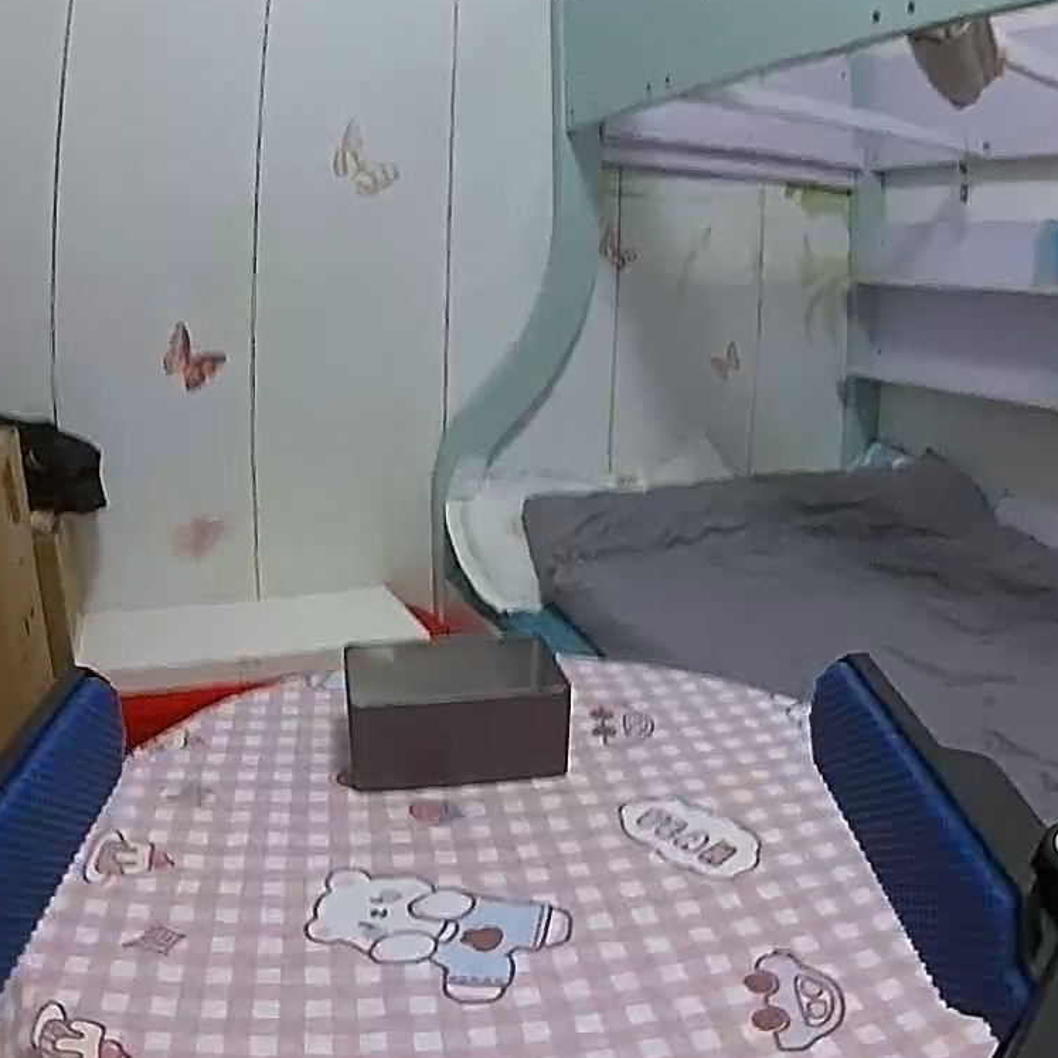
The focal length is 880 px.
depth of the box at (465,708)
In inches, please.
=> 20.3 in
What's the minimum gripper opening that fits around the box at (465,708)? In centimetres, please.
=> 13.9 cm
